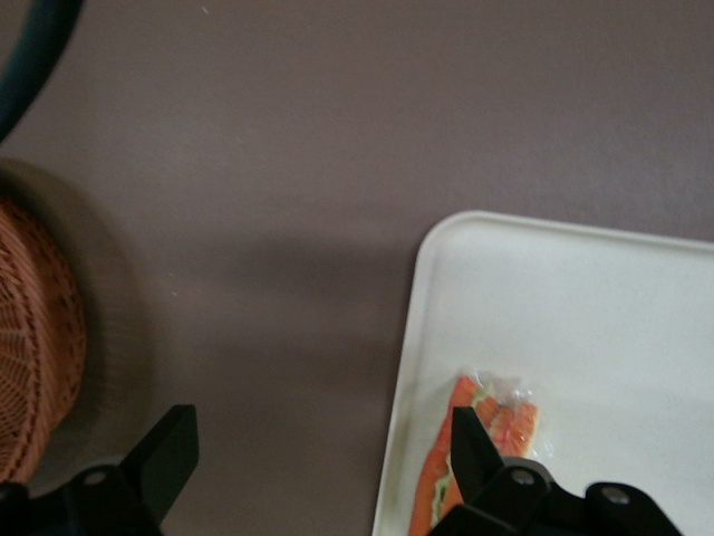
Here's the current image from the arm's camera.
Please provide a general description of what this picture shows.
The picture shows a grey-brown surface with a reddish-brown wicker basket at the left, a pale tray holding an orange and green item wrapped in clear plastic at the right, and two black gripper fingers at the bottom edge.
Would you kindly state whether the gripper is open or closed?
The gripper is open.
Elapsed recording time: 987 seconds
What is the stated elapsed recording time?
987 seconds
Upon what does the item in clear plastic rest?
The item in clear plastic rests on a white tray.
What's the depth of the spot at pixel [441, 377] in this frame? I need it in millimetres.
279 millimeters
